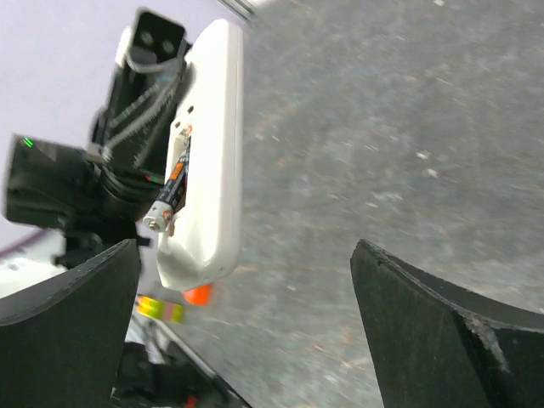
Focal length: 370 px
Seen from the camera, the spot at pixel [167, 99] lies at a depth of 0.18 meters.
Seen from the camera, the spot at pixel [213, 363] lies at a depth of 0.55 meters.
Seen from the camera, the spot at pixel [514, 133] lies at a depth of 0.35 meters.
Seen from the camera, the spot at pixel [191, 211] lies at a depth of 0.14 meters.
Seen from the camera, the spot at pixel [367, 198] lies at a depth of 0.44 meters.
